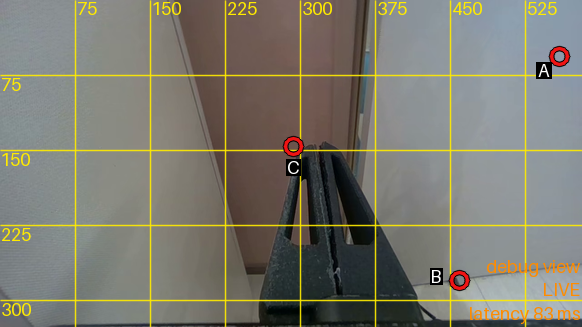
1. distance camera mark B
Mark B sits 92.6 centimeters from the camera.
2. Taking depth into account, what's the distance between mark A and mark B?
Measured point to point, mark A and mark B are 67.7 centimeters apart.
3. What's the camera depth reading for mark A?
Mark A appears at a camera distance of 58.3 centimeters.
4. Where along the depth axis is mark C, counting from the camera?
Along the camera's viewing axis, mark C is 74.4 centimeters out.
